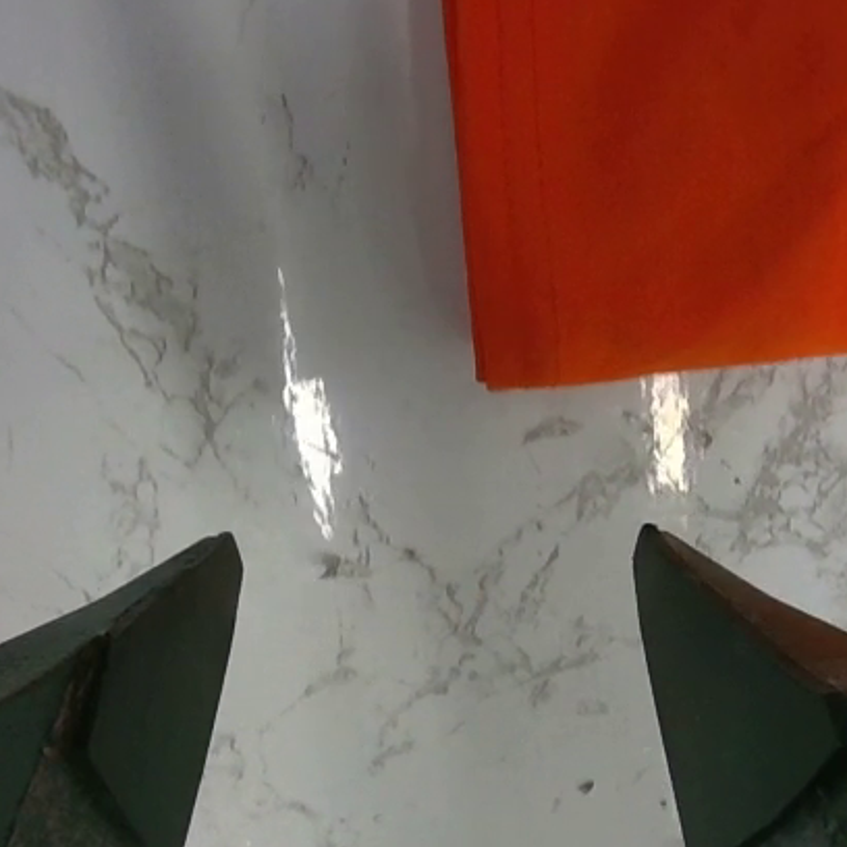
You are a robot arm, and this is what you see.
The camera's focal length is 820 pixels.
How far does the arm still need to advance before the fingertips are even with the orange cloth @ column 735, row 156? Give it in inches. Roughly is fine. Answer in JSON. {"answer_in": 2}
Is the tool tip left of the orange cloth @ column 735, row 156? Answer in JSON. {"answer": true}
